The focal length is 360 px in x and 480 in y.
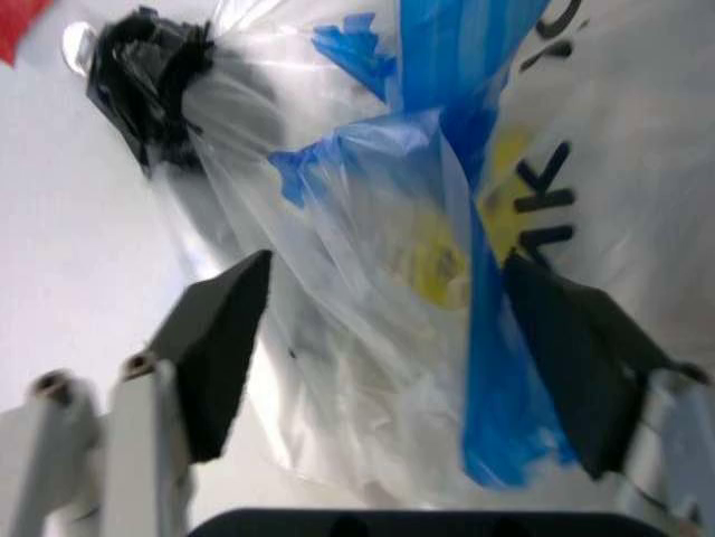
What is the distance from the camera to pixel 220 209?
0.235m

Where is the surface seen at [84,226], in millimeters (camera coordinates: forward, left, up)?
(242, 183, 23)

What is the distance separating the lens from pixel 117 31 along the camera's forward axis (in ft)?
0.734

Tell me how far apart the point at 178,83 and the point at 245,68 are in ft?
0.142

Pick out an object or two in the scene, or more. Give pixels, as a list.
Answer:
- blue handle [492,369]

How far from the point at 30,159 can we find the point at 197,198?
4.36 inches

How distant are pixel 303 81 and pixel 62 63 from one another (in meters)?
0.162

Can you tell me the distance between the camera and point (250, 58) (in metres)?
0.246

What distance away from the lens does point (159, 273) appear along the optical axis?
256 mm

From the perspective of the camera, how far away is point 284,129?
0.803 ft

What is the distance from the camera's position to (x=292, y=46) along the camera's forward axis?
0.823ft

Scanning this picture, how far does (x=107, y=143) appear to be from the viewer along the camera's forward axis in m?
0.249

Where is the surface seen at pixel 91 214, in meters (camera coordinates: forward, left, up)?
(0.244, 0.180, 0.029)

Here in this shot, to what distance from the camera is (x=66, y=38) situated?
24.2cm

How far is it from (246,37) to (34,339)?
0.203 meters
